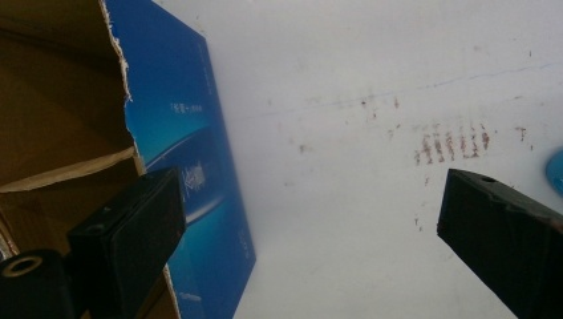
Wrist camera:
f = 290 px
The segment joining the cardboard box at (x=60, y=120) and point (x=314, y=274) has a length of 28.4cm.
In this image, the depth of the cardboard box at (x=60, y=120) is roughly 21.7cm.
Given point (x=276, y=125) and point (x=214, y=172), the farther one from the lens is point (x=276, y=125).
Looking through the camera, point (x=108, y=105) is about 27.0cm away.
